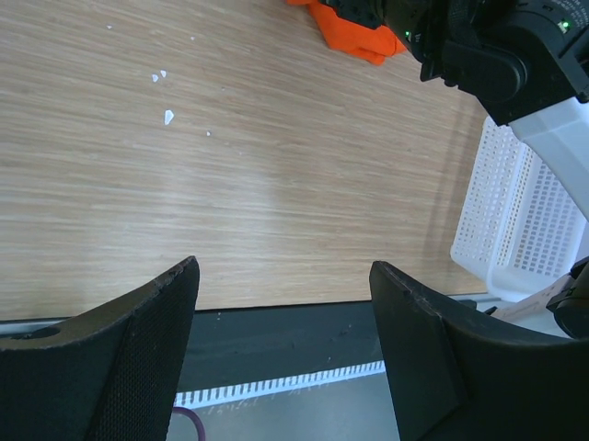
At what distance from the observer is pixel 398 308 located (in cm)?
11.5

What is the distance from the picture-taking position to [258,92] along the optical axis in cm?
43.8

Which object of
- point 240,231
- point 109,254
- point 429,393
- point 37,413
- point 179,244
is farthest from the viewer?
point 240,231

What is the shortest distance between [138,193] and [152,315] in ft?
1.068

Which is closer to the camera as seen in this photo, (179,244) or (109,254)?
(109,254)

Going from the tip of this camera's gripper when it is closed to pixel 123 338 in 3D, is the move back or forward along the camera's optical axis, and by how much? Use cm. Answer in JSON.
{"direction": "back", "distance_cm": 6.8}

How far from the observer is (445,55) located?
243 mm

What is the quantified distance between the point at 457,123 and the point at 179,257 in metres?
0.506

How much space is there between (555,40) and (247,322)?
1.371ft

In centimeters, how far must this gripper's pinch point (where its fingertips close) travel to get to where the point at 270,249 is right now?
33.2

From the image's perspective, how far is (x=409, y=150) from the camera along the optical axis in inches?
22.50

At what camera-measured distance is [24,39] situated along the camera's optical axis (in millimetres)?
324

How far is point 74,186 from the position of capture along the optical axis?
360 millimetres

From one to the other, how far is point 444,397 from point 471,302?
0.714 meters

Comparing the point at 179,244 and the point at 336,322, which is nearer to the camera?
the point at 179,244

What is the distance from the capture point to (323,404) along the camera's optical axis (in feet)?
1.844

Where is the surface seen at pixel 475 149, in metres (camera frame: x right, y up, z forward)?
(0.326, 0.133, 0.650)

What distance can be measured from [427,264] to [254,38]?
0.457 m

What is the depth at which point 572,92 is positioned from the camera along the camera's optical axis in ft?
0.699

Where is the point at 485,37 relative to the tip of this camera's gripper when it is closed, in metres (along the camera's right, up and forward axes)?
(0.124, 0.136, 0.077)

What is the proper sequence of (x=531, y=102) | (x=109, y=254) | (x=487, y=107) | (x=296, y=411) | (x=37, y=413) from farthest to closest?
1. (x=296, y=411)
2. (x=109, y=254)
3. (x=487, y=107)
4. (x=531, y=102)
5. (x=37, y=413)

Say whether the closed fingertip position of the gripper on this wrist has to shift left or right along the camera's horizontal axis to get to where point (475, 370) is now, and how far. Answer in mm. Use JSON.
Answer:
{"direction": "right", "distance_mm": 38}

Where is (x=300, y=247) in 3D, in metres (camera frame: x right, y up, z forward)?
(0.007, -0.035, 0.502)

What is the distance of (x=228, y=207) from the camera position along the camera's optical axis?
17.41 inches

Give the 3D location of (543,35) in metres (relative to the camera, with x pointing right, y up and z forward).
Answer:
(0.144, 0.109, 0.207)

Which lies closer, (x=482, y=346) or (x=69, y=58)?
(x=482, y=346)

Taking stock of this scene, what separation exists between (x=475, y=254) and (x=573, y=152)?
0.382 metres
